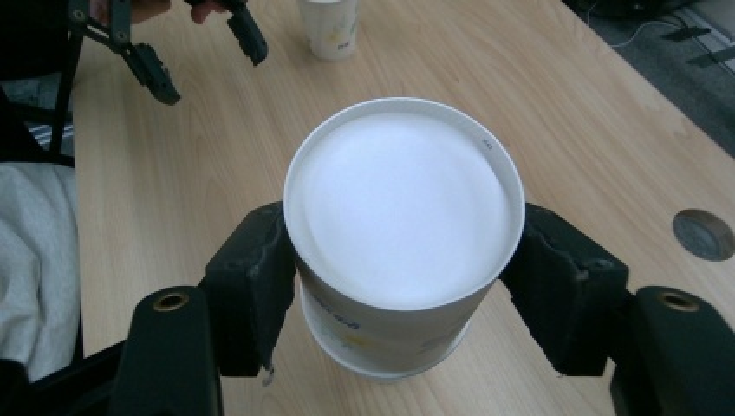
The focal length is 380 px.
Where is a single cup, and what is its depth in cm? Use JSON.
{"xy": [330, 26], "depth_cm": 39.2}
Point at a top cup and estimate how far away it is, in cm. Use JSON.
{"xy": [403, 222], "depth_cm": 8.6}
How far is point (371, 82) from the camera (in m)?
0.421
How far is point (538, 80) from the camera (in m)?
0.414
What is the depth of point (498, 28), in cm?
45.6
